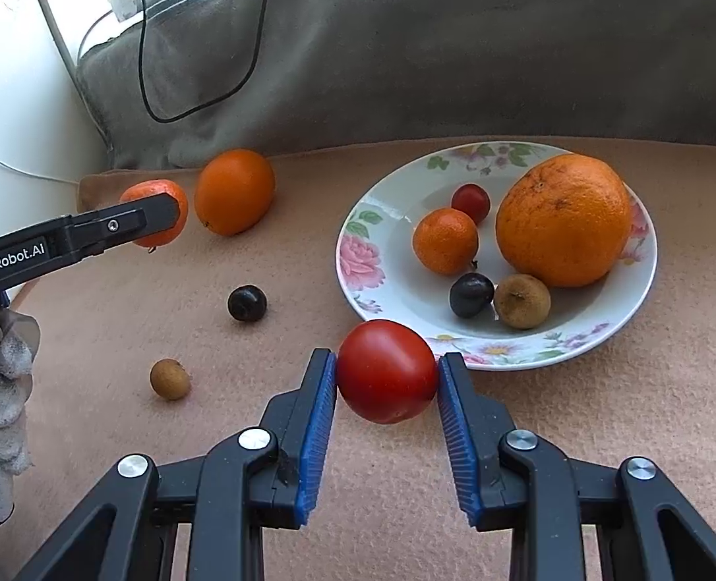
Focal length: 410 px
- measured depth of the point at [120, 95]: 39.5 cm
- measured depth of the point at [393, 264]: 23.4 cm
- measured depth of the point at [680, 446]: 12.3 cm
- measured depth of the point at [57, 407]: 24.4 cm
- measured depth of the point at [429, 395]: 11.4 cm
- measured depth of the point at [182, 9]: 27.4 cm
